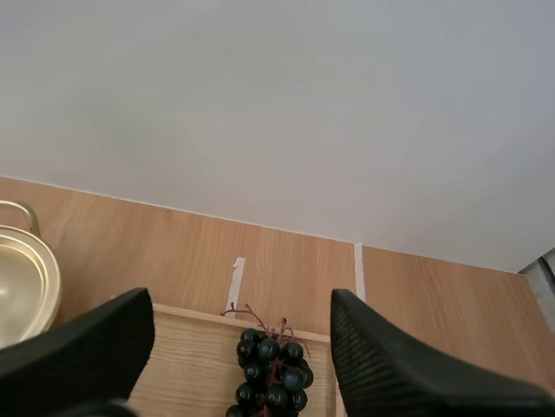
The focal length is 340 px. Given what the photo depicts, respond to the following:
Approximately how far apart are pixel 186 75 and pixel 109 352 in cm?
28.7

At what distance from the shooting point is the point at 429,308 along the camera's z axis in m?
0.447

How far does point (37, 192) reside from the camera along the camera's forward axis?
456 millimetres

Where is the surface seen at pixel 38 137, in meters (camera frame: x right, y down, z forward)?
(-0.291, -0.089, 0.401)

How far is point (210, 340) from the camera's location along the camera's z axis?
365mm

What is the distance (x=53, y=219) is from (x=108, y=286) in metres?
0.130

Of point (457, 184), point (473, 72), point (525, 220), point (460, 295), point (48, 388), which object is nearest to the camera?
point (48, 388)

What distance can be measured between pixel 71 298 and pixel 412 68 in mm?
425

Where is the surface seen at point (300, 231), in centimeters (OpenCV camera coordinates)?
(3.0, 2.8, 48.8)

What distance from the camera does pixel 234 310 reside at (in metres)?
0.374

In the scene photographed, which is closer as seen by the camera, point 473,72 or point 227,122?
point 473,72

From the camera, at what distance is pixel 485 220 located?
16.99 inches

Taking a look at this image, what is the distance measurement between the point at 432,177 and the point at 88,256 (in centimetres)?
42.3

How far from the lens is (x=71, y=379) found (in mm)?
75

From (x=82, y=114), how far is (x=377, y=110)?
0.316 m

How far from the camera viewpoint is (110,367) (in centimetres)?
9.0

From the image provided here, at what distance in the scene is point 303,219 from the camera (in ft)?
1.532

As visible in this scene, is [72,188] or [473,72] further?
[72,188]

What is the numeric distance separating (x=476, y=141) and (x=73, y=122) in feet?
1.437

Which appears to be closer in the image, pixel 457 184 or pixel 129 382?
pixel 129 382

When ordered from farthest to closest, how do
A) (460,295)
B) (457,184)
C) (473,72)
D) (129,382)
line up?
(460,295) → (457,184) → (473,72) → (129,382)

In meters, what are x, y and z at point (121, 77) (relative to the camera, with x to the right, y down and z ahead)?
(-0.155, -0.132, 0.327)

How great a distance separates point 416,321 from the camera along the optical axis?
1.421 ft
